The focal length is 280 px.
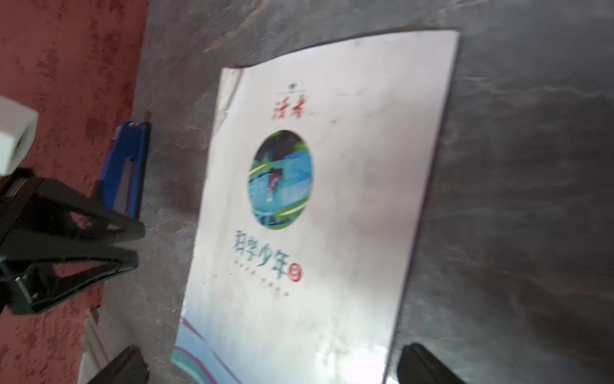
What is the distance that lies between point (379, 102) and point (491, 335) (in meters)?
0.117

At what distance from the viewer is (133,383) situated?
0.079 meters

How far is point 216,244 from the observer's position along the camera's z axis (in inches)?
10.02

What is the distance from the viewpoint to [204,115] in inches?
11.53

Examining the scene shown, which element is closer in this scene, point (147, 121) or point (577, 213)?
point (577, 213)

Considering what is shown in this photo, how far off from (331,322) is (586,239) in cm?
11.6

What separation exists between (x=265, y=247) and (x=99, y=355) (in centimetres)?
42.4

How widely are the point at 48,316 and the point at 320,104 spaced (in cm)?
57.4

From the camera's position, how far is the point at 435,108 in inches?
6.01

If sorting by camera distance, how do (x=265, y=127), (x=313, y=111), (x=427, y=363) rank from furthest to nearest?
(x=265, y=127)
(x=313, y=111)
(x=427, y=363)

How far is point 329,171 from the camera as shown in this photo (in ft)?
0.612

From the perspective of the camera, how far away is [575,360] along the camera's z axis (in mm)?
114

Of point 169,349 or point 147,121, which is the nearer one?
point 169,349

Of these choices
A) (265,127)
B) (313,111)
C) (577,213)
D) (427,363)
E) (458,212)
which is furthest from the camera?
(265,127)

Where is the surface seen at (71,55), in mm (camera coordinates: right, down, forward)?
(-379, -205, 415)

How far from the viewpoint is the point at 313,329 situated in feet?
0.588

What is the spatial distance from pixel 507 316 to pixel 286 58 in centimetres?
19.8

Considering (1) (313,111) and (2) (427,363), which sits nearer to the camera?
(2) (427,363)

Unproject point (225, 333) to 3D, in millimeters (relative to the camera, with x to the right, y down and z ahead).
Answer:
(-71, 112, 233)

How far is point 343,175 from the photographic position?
7.10 inches

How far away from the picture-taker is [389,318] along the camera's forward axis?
15.1 centimetres

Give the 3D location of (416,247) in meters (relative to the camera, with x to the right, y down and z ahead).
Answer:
(0.053, 0.026, 0.150)

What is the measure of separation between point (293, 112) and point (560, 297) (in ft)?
0.541
